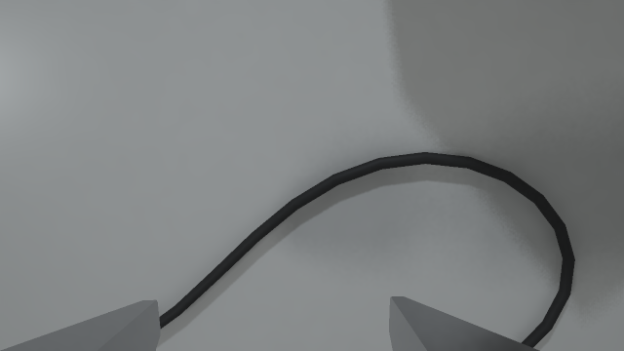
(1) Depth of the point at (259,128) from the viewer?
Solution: 7.1 in
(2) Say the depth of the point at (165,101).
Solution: 7.0 in
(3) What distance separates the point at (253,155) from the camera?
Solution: 7.2 in
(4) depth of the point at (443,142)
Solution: 7.2 in
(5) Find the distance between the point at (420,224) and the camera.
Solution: 7.6 in
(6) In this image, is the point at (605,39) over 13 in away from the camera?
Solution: no
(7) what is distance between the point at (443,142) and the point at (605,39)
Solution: 2.5 in
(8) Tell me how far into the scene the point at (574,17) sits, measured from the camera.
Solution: 6.6 in
